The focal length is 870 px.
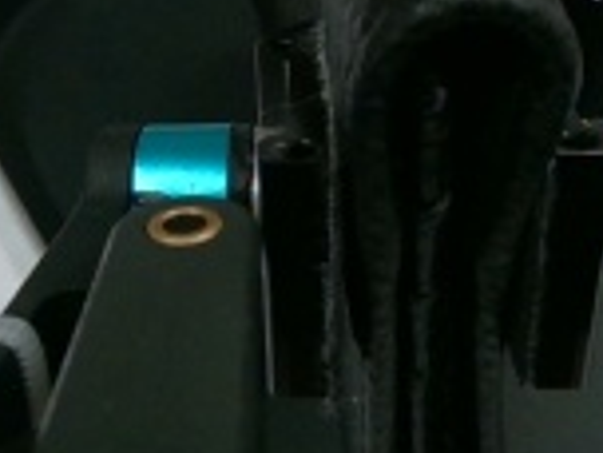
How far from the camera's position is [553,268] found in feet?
0.292

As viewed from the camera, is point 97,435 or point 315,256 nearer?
point 97,435

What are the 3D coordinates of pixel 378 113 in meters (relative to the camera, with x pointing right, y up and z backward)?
(0.007, 0.010, -0.075)

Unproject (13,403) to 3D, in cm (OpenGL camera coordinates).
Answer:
(-2.3, -1.4, -7.1)

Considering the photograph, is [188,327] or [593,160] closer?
[188,327]

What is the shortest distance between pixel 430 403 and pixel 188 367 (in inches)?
1.45

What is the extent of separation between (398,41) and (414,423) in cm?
4.0

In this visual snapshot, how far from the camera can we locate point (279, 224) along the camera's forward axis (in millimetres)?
87

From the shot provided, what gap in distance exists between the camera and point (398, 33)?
7.2 cm

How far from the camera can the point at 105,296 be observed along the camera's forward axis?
6.8 cm

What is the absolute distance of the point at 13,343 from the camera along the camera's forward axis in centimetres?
7.3

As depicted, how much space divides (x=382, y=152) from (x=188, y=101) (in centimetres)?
17.7

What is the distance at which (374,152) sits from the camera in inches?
3.01

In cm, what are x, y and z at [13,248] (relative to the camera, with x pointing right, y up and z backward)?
(-7.0, -0.5, -21.5)

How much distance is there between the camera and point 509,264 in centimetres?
8.3

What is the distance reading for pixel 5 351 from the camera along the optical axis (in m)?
0.072

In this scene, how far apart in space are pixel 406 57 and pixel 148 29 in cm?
20.5

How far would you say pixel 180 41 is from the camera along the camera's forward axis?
0.262m
